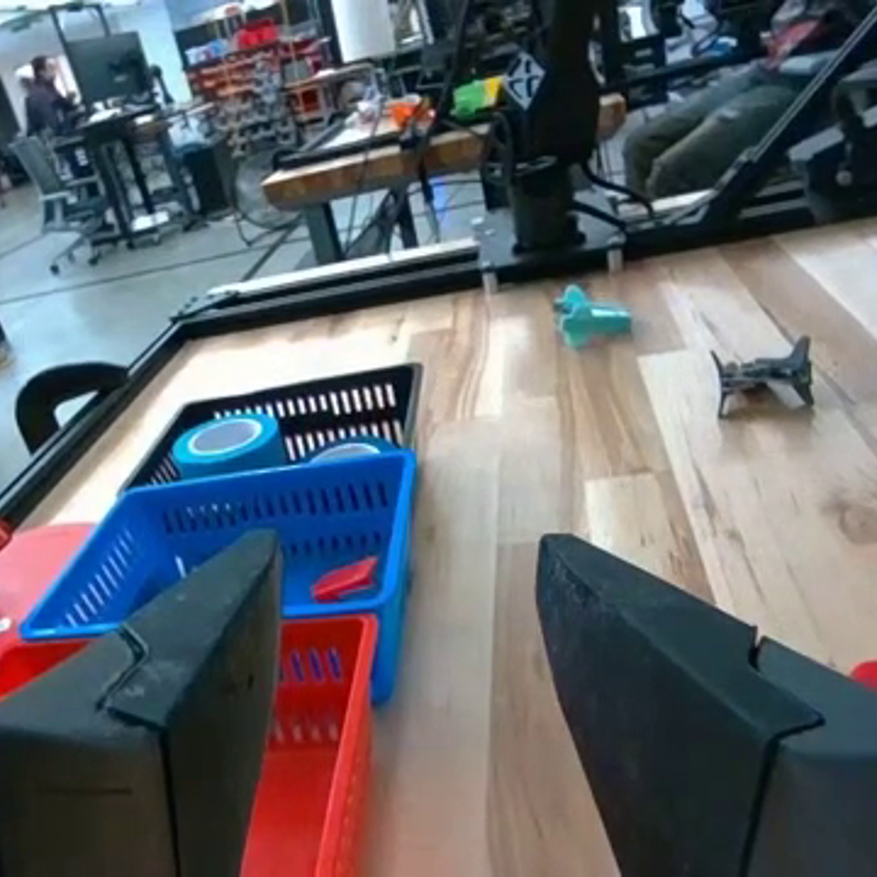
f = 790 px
- how far is the black staple remover @ (768, 373) in front of gripper along the direction its pointing
- 0.334 m
- How far do the fingertips need to slide left or right to match up with the black staple remover @ (768, 373)?
- 0.227 m to the right
